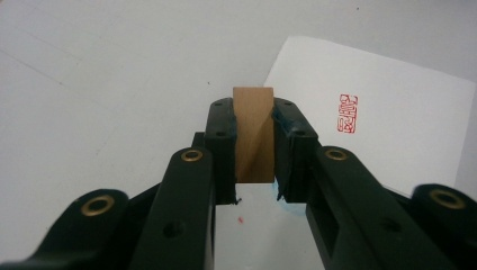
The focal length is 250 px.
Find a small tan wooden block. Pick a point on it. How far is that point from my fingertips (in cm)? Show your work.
Where the fingertips would meet: pixel (249, 124), depth ≈ 10.8 cm
Small tan wooden block: pixel (252, 98), depth ≈ 10.0 cm
Ahead = object depth - fingertip depth = 10.0 - 10.8 = -0.8 cm
Right of the fingertips ≈ 0.1 cm
Down from the fingertips ≈ -1.0 cm
Total distance = √(ahead² + right² + down²) = √((-0.8)² + 0.1² + (-1.0)²) = 1.3 cm
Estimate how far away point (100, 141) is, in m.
0.21
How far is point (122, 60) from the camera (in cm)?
23.2
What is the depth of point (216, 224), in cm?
17.3
